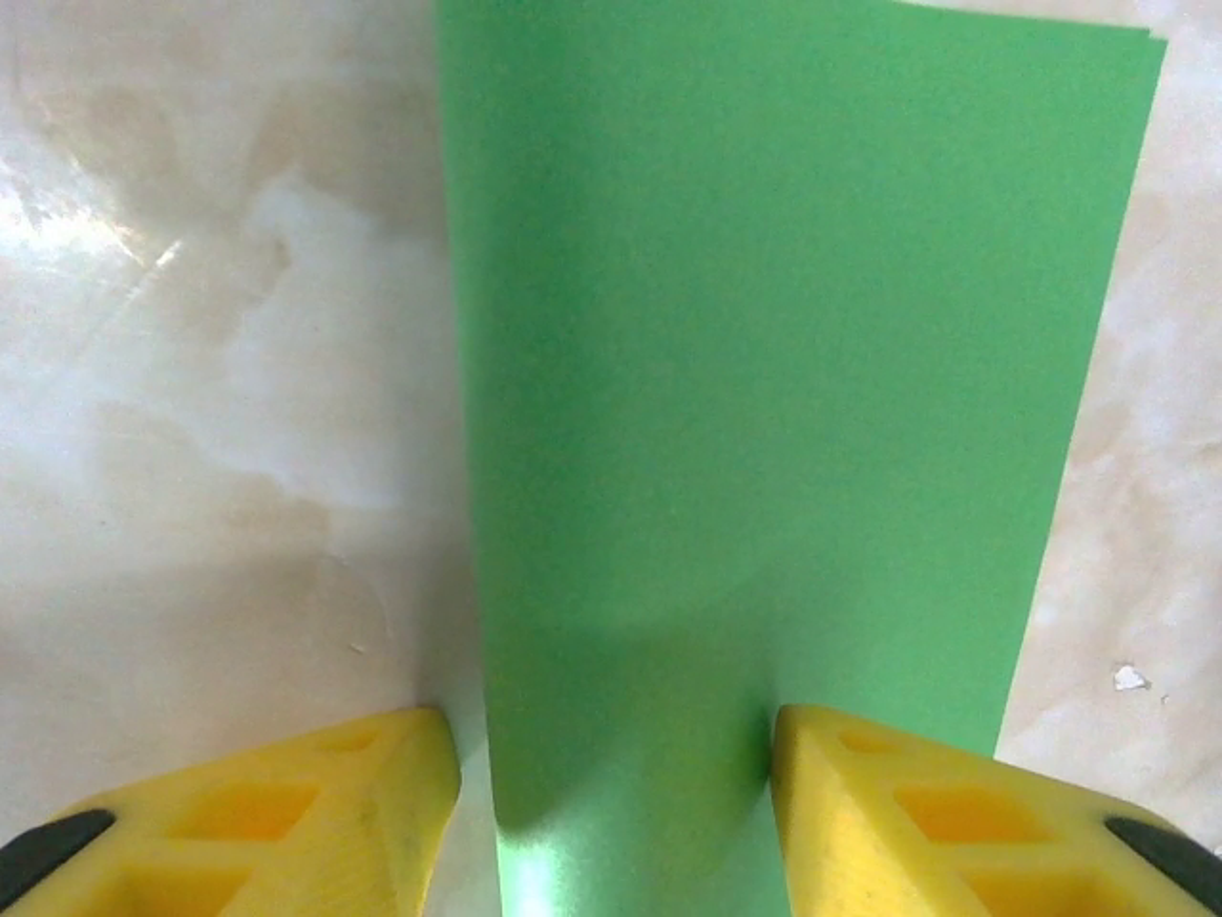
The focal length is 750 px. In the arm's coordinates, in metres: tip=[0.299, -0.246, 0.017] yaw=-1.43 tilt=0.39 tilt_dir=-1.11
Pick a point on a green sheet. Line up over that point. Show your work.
Green sheet: pixel (783, 247)
Spot straight below the gripper: (604, 739)
Error right in the image ≈ 0.020 m
Error up in the image ≈ 0.059 m
Image right, in the arm's axes = (cos(yaw), sin(yaw)) = (cos(-1.43), sin(-1.43)) = (0.140, -0.990)
Image up, in the arm's axes = (-sin(yaw), cos(yaw)) = (0.990, 0.140)
Move = error right · image right + error up · image up = 0.020 · (0.140, -0.990) + 0.059 · (0.990, 0.140) = (0.061, -0.012) m
New position = tip + move = (0.299, -0.246) + (0.061, -0.012) = (0.360, -0.258) m
Length of the move = √(0.061² + (-0.012)²) = 0.062 m
Lined up to begin with (within 0.02 m)? 0.062 ≥ 0.02, so no
